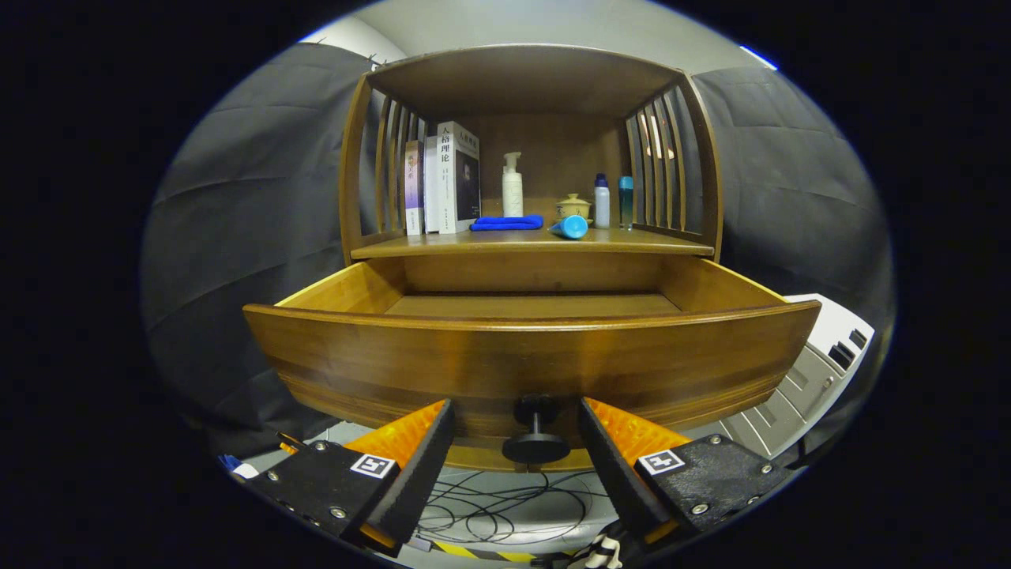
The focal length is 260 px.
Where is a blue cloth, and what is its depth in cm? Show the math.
Pixel: (531, 222)
Endpoints: (472, 223), (542, 222)
Span in pixels = √((542 - 472)² + (223 - 222)²) = 70 px
Physical span ≈ 14.2 cm
Distance from the camera = focal length × physical span / span in pixels = 260 × 14.2 / 70 = 52.7 cm
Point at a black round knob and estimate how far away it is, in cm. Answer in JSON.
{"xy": [539, 447], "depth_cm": 11.1}
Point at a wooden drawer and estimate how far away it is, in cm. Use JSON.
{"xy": [644, 330], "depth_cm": 12.3}
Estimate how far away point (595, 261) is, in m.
0.445
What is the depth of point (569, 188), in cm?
60.7
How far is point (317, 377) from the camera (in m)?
0.159
